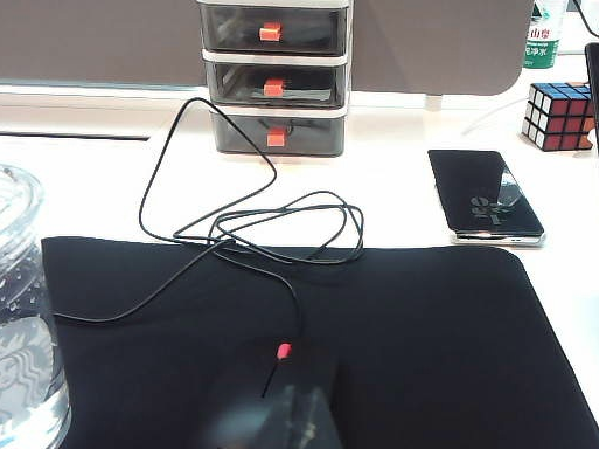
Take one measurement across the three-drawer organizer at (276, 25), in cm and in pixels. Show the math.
Real size ≈ 13.2 cm
Edges: (204, 60), (349, 64)
Size in pixels = √((349 - 204)² + (64 - 60)²) = 145 px
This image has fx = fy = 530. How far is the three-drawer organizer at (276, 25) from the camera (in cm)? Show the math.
Distance from the camera = focal length · real size / size in pixels = 530 · 13.2 / 145 = 48.2 cm
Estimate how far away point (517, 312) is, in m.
0.336
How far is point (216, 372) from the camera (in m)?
0.287
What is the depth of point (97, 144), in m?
0.552
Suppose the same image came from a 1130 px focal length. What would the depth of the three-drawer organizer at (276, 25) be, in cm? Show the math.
Distance from the camera = focal length · real size / size in pixels = 1130 · 13.2 / 145 = 102.9 cm
